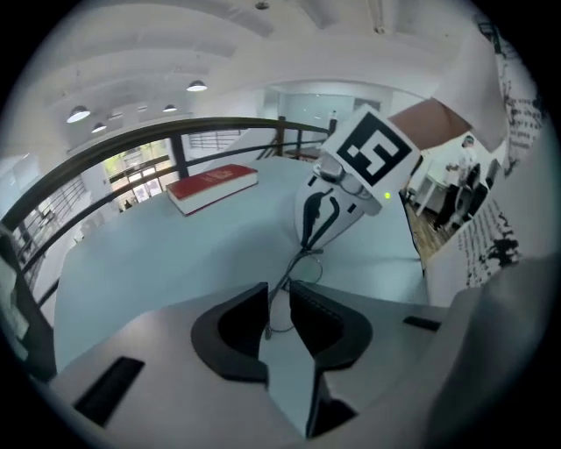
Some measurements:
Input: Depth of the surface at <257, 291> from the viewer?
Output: approx. 0.083 metres
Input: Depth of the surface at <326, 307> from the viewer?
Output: approx. 0.063 metres
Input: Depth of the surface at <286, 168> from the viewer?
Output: approx. 0.641 metres
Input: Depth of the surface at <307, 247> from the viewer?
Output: approx. 0.212 metres
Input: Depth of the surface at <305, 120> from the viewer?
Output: approx. 3.702 metres
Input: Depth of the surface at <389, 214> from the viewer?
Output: approx. 0.349 metres
